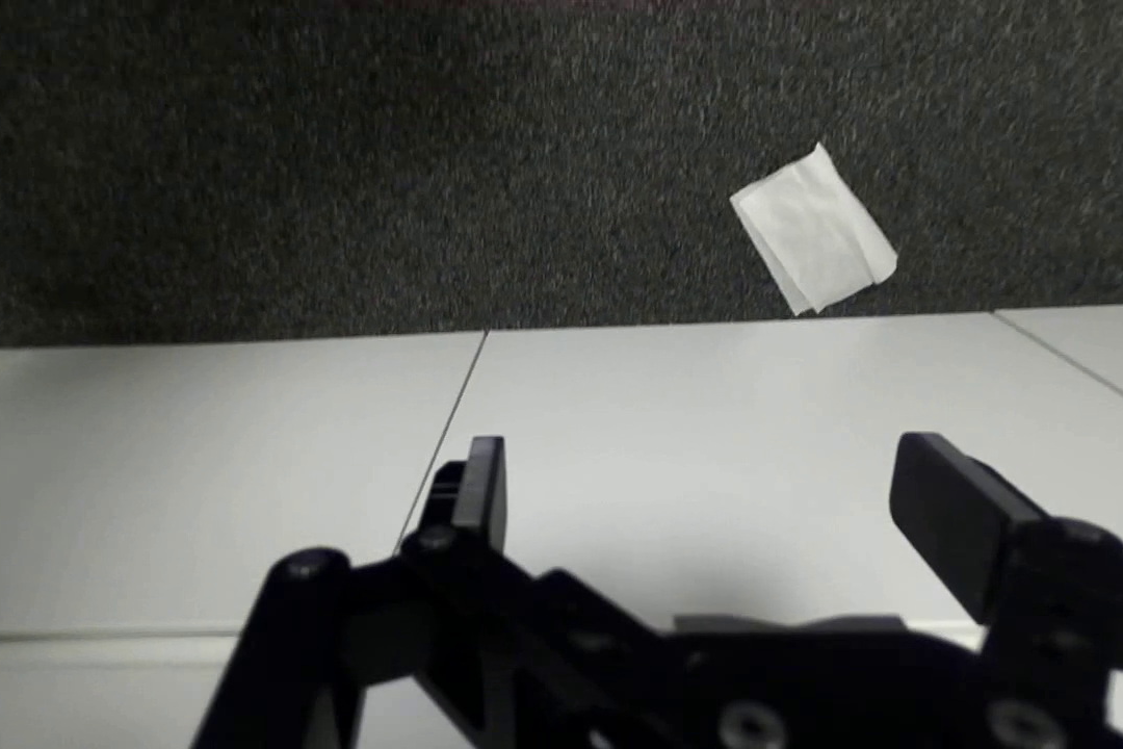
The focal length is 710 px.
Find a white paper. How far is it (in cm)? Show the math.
Position in the image: (823, 246)
Endpoints: (778, 171), (851, 294)
Size in the image = sqrt((851 - 778)**2 + (294 - 171)**2) = 143 px
Actual size ~ 19.5 cm
Distance from the camera = focal length * actual size / size in the image = 710 * 19.5 / 143 = 96.8 cm
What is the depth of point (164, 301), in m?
1.05
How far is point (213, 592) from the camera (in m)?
0.46
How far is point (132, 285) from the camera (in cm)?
104.7
